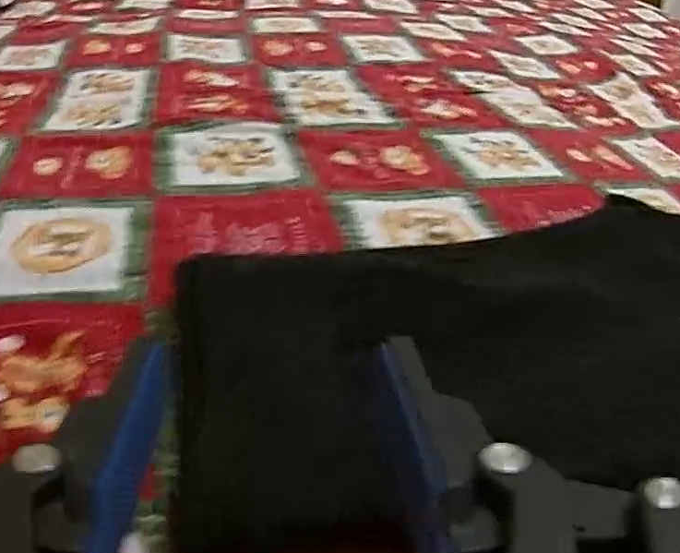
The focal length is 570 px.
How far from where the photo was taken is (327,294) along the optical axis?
22.4 centimetres

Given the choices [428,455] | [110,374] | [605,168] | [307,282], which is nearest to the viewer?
[428,455]

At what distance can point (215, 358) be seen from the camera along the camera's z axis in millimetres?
199

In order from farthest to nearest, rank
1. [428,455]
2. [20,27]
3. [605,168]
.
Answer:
[20,27] → [605,168] → [428,455]

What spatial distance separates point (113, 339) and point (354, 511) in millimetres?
120

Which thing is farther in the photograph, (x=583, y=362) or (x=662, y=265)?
(x=662, y=265)

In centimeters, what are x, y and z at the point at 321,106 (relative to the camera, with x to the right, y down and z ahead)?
(-1.4, -13.7, 44.3)

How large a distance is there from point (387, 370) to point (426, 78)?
477 millimetres

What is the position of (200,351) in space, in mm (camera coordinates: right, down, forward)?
(-50, 28, 201)

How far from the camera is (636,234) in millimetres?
288

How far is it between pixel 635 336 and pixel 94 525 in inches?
9.26

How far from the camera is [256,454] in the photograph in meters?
0.174

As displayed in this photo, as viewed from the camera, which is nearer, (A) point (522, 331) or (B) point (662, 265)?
(A) point (522, 331)

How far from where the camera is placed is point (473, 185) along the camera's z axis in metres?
0.355

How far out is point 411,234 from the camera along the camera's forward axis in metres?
0.301

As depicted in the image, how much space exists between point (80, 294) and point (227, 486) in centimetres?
12.1

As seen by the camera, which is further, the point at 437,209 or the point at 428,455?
the point at 437,209

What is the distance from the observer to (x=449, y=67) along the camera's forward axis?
568 millimetres

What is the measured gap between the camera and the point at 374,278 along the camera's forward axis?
229 mm

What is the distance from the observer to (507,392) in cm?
20.7

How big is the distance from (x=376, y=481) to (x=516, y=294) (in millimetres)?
112

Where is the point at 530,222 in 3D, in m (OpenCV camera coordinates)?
(0.115, -0.029, 0.324)

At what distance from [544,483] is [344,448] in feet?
0.367
